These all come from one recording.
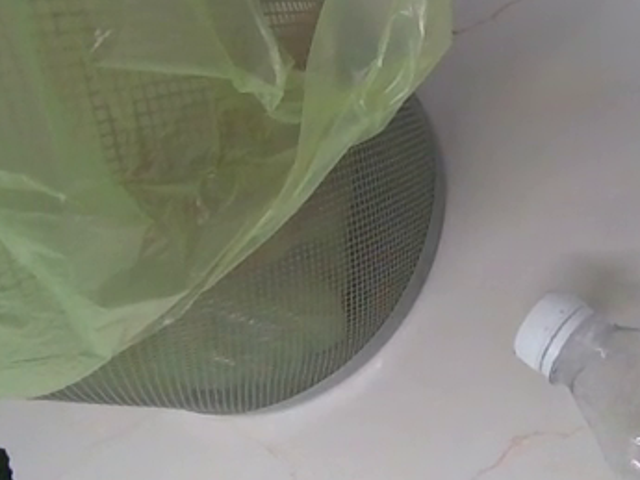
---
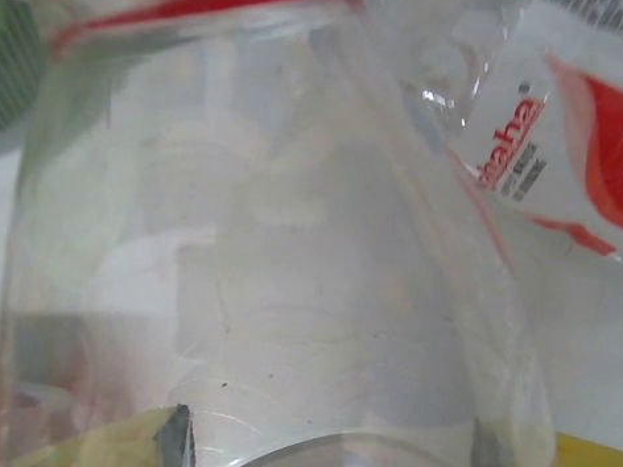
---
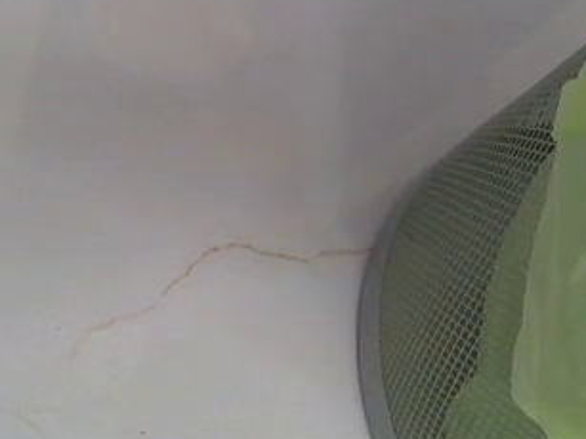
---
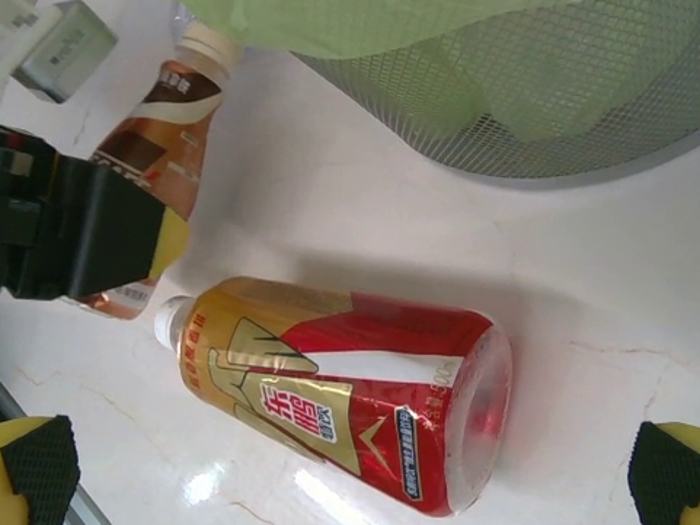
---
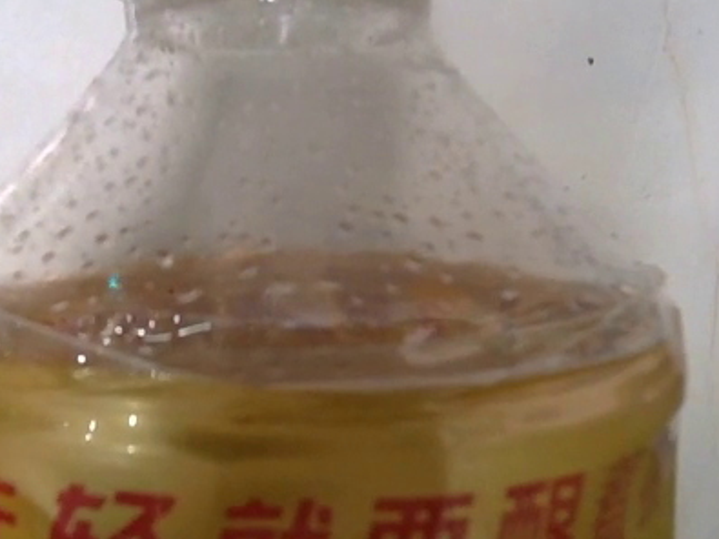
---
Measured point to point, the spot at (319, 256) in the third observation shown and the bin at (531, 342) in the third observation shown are 12.5 centimeters apart.
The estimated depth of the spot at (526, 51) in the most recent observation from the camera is 11.4 centimeters.
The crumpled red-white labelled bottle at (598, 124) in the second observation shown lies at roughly 10.6 centimeters from the camera.
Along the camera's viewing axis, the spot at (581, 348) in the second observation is 15.8 centimeters out.
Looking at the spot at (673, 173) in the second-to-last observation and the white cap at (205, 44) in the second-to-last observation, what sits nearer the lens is the spot at (673, 173) in the second-to-last observation.
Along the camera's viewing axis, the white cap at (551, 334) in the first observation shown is 26.4 centimeters out.
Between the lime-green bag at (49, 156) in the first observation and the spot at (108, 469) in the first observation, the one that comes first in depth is the lime-green bag at (49, 156) in the first observation.
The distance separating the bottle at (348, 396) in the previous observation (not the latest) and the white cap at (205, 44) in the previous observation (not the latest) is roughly 20.9 centimeters.
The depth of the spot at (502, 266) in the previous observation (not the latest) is 26.2 centimeters.
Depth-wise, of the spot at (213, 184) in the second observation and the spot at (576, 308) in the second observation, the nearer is the spot at (576, 308) in the second observation.
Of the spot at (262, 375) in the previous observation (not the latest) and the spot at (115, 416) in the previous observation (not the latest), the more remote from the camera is the spot at (115, 416) in the previous observation (not the latest).
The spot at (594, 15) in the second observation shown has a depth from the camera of 10.5 centimeters.
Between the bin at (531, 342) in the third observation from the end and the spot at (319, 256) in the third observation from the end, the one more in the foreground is the bin at (531, 342) in the third observation from the end.
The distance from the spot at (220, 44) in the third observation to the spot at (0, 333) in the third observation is 14.4 centimeters.
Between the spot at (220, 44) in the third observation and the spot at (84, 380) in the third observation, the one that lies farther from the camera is the spot at (220, 44) in the third observation.
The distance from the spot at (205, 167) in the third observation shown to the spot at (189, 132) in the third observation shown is 1.5 centimeters.
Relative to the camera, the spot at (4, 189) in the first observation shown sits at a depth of 13.9 centimeters.
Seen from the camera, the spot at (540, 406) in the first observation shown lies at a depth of 30.1 centimeters.
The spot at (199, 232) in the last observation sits 8.9 centimeters from the camera.
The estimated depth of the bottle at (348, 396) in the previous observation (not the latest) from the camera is 20.6 centimeters.
